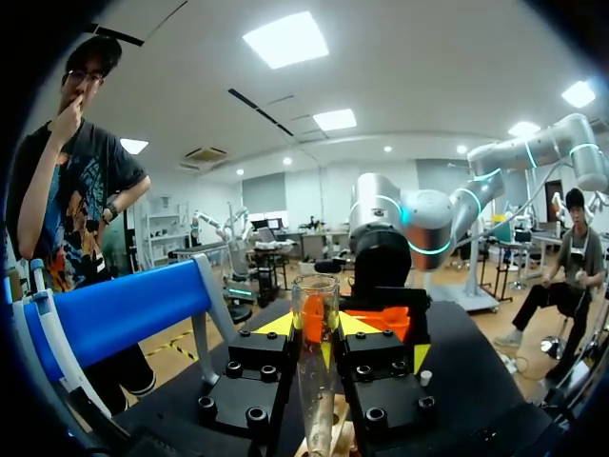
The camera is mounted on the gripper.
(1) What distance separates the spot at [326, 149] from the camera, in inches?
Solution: roughly 157.4in
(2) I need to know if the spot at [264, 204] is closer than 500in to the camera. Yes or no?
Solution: yes
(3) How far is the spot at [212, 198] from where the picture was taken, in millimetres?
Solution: roughly 5152mm
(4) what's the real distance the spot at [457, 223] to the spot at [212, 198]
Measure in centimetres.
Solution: roughly 585.4cm
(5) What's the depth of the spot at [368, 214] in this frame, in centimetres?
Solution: roughly 31.4cm
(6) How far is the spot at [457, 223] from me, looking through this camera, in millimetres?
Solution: roughly 378mm
